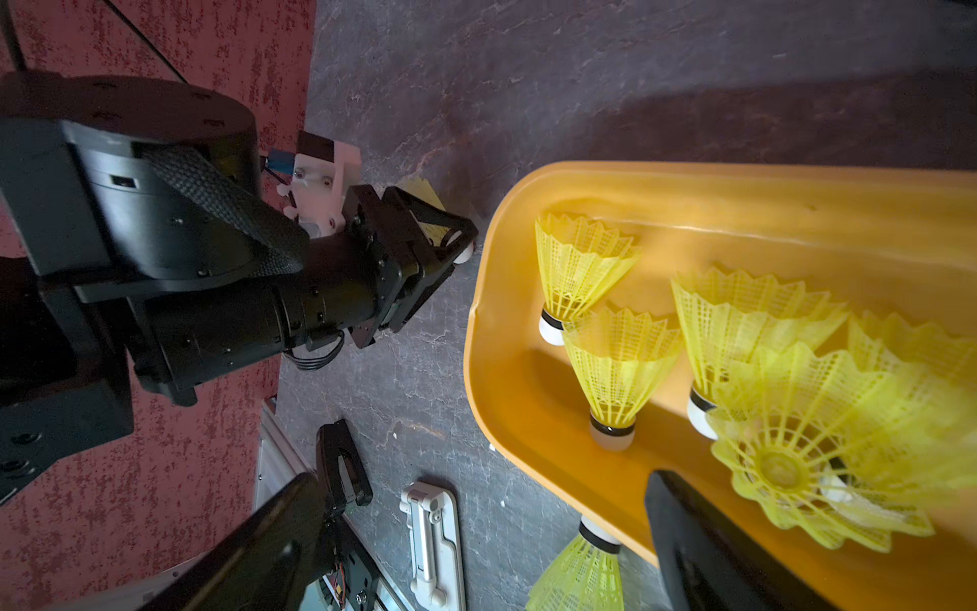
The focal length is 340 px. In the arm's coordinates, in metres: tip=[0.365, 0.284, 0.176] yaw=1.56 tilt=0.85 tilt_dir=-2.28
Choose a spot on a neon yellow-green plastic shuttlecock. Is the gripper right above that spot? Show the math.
Neon yellow-green plastic shuttlecock: at (809, 442)
Where the gripper would land: (635, 405)
Gap right in the picture ≈ 0.070 m
Gap up in the picture ≈ -0.004 m
Picture right, in the arm's axes = (cos(yaw), sin(yaw)) = (cos(1.56), sin(1.56)) = (0.011, 1.000)
Picture up, in the arm's axes = (-sin(yaw), cos(yaw)) = (-1.000, 0.011)
Move = gap right * picture right + gap up * picture up = 0.070 * (0.011, 1.000) + (-0.004) * (-1.000, 0.011) = (0.005, 0.070) m
New position = tip + move = (0.365, 0.284) + (0.005, 0.070) = (0.370, 0.354) m
Distance to move = sqrt(0.005^2 + 0.070^2) = 0.070 m
Lined up (within 0.02 m)? 0.070 >= 0.02, so no
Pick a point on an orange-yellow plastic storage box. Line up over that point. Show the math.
Orange-yellow plastic storage box: at (873, 234)
Where the gripper would land: (635, 405)
Gap right in the picture ≈ 0.092 m
Gap up in the picture ≈ 0.079 m
Picture right, in the arm's axes = (cos(yaw), sin(yaw)) = (cos(1.56), sin(1.56)) = (0.011, 1.000)
Picture up, in the arm's axes = (-sin(yaw), cos(yaw)) = (-1.000, 0.011)
Move = gap right * picture right + gap up * picture up = 0.092 * (0.011, 1.000) + 0.079 * (-1.000, 0.011) = (-0.078, 0.093) m
New position = tip + move = (0.365, 0.284) + (-0.078, 0.093) = (0.287, 0.377) m
Distance to move = sqrt((-0.078)^2 + 0.093^2) = 0.121 m
Already lined up (within 0.02 m)? 0.121 >= 0.02, so no
